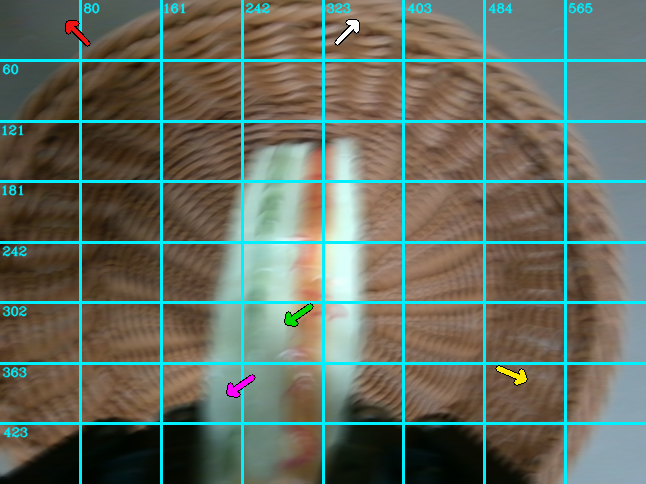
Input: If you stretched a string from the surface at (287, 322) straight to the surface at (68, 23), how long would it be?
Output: 203 millimeters
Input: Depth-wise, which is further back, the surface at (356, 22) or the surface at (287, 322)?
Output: The surface at (356, 22)
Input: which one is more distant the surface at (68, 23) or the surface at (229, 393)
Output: The surface at (68, 23)
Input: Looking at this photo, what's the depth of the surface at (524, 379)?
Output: 202 millimeters
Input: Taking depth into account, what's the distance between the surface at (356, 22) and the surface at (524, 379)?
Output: 188 millimeters
